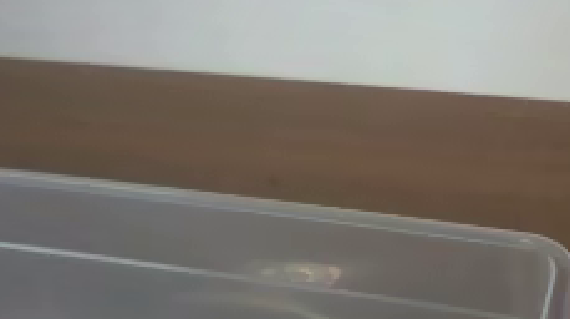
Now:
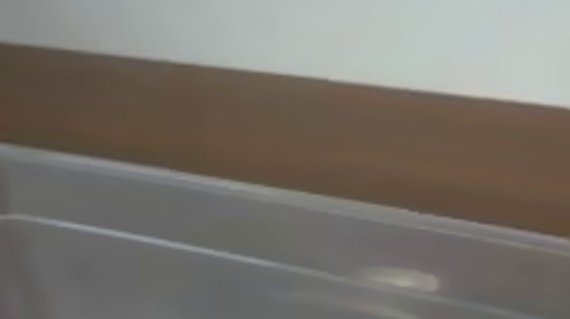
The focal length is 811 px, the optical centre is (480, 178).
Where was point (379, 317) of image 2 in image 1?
[273, 313]
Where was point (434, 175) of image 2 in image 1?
[332, 167]
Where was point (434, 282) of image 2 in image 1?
[333, 275]
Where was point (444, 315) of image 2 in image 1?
[338, 306]
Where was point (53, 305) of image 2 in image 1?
out of view
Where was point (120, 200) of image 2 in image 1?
out of view
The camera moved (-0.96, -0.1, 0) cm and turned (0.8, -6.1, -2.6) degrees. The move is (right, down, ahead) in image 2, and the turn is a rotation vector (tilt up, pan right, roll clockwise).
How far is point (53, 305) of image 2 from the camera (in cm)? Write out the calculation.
Match in image 1: out of view, so can't triangulate
Depth by eye ≈ 38.2 cm
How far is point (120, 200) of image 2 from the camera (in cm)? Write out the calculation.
Match in image 1: out of view, so can't triangulate
Depth by eye ≈ 34.1 cm
